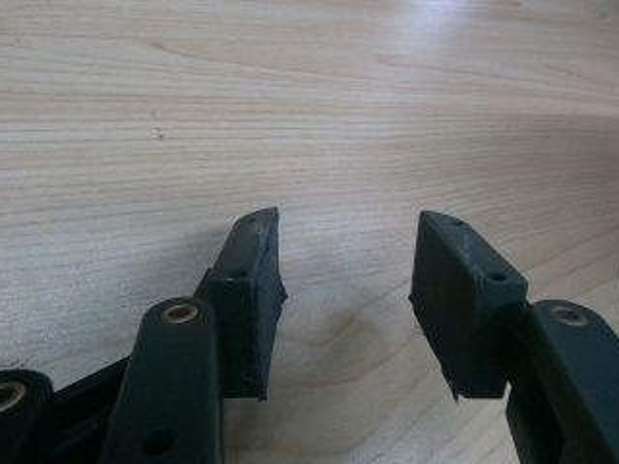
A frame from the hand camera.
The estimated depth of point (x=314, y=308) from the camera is 11 cm.
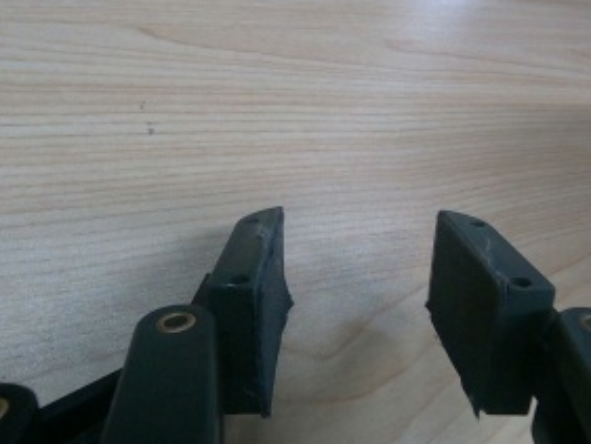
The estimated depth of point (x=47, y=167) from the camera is 11 cm.
